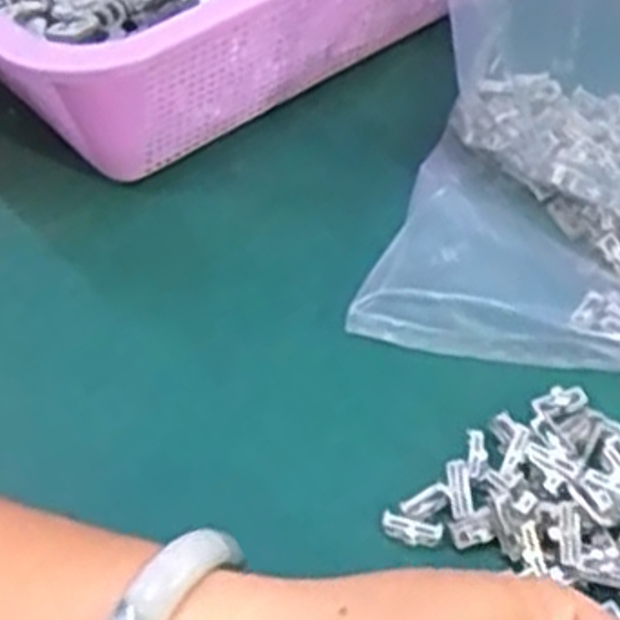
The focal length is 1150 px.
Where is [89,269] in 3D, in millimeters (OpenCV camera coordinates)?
(-75, -14, 393)

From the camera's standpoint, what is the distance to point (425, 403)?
35.6cm

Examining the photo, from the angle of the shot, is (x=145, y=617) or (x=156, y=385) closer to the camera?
(x=145, y=617)

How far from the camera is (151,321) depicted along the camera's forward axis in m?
0.375

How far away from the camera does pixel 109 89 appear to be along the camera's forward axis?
35.3cm

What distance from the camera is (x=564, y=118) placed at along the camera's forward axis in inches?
16.21

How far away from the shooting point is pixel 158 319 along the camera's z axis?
37.5 centimetres

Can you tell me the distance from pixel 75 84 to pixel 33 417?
10.2cm

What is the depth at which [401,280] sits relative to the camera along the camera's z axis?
14.83 inches

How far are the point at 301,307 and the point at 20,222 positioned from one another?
0.110 metres

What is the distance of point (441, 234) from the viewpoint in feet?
1.269

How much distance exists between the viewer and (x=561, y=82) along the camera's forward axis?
0.428 m

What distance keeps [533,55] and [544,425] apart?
159 mm

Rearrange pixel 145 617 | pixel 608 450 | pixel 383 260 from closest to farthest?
pixel 145 617 < pixel 608 450 < pixel 383 260

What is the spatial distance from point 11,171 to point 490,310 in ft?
0.613

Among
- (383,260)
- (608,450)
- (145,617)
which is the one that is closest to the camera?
(145,617)

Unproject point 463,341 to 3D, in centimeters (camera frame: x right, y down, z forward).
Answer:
(4.9, 1.0, 36.9)

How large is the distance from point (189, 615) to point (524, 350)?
0.171 metres

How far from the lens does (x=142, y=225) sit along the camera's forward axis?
1.333ft

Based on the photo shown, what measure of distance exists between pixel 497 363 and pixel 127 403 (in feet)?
0.381

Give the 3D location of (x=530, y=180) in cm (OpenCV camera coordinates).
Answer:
(7.7, -4.6, 40.3)

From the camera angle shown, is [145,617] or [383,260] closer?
[145,617]
